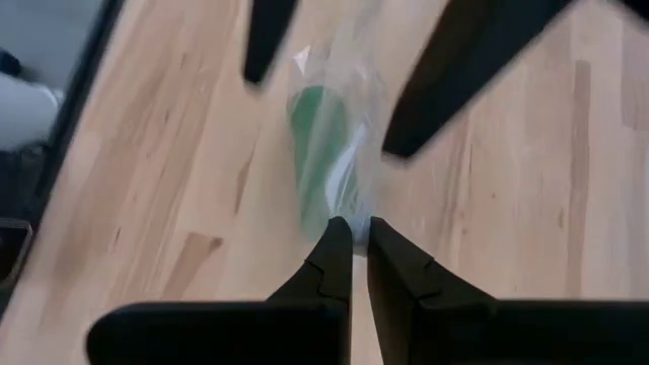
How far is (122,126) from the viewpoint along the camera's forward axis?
26.0cm

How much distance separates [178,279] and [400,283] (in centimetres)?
21.7

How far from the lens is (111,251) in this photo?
0.240 meters

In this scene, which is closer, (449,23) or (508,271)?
(449,23)

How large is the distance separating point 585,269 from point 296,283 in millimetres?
295

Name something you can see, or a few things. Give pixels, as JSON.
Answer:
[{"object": "bandage", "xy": [316, 152]}]

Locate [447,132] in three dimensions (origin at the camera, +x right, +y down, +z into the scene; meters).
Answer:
(0.105, -0.041, 0.276)

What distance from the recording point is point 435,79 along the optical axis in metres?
0.071

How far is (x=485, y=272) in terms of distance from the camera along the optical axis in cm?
25.4

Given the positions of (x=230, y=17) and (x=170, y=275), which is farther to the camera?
(x=230, y=17)

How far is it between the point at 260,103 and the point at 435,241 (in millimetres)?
179

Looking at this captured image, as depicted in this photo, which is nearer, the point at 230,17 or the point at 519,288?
the point at 519,288

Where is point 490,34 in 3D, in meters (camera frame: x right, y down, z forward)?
(0.032, -0.028, 0.063)

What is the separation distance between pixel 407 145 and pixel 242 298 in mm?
208

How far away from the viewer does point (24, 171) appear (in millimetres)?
235

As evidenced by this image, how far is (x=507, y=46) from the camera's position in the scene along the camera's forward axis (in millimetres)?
64

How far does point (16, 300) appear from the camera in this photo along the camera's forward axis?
9.04 inches

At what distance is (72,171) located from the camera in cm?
25.0
